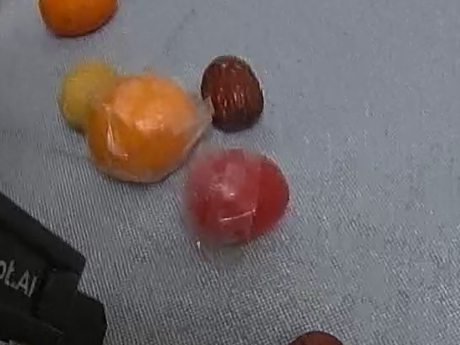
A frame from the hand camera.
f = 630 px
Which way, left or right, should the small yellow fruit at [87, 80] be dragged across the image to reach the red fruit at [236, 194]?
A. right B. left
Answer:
A
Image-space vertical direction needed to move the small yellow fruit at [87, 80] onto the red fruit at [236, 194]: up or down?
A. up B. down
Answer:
B
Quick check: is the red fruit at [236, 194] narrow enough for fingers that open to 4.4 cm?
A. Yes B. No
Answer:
A
